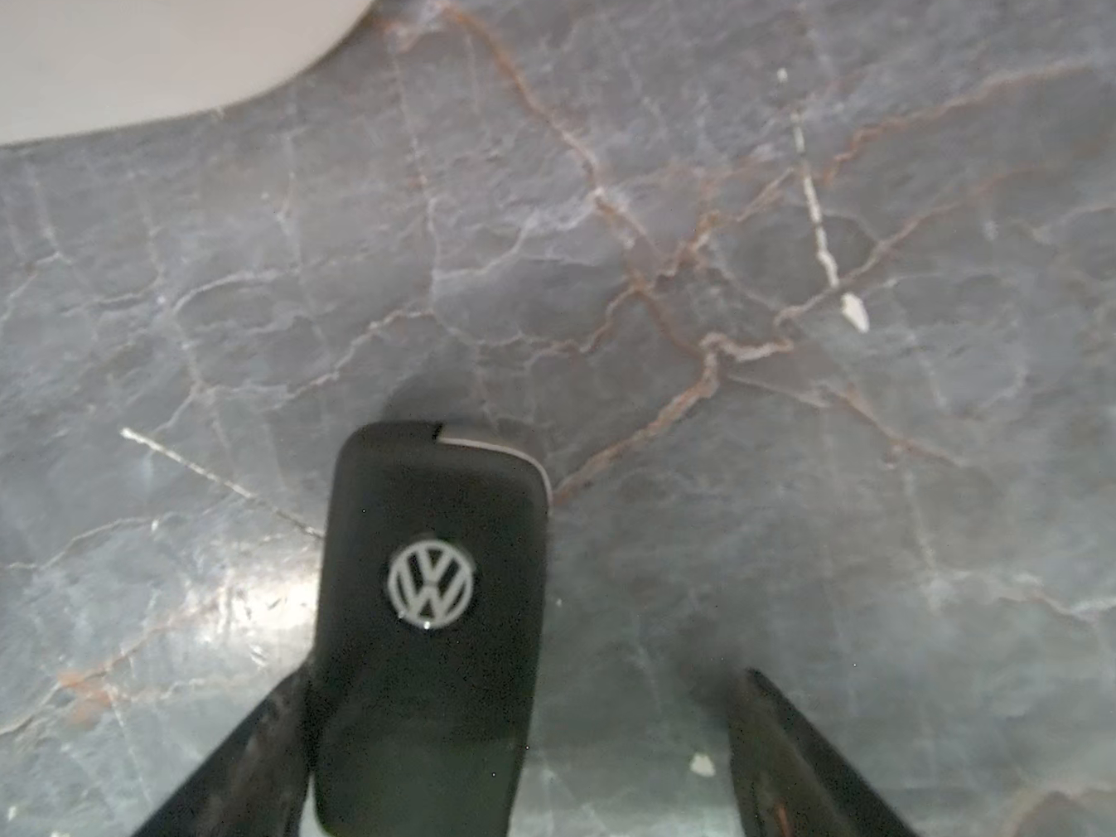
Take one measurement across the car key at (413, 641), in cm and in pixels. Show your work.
True span ≈ 3.2 cm
Opposite edges: (315, 630), (537, 656)
Span in the image = √((537 - 315)² + (656 - 630)²) = 224 px
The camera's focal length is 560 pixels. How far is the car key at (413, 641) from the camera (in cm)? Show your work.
Depth = focal length · true span / span in the image = 560 · 3.2 / 224 = 8.0 cm
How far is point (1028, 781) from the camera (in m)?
0.098
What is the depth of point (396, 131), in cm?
8.7
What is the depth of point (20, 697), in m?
0.100
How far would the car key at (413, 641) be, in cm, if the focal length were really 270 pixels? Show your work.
Depth = focal length · true span / span in the image = 270 · 3.2 / 224 = 3.9 cm
